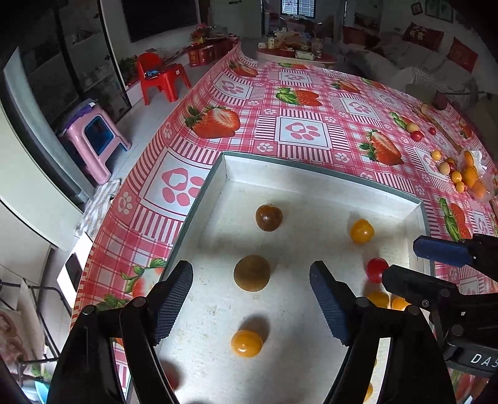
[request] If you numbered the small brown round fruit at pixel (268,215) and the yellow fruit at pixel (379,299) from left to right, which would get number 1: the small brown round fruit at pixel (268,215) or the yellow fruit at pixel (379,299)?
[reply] The small brown round fruit
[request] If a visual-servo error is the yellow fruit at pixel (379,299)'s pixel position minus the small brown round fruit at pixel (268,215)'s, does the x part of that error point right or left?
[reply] Right
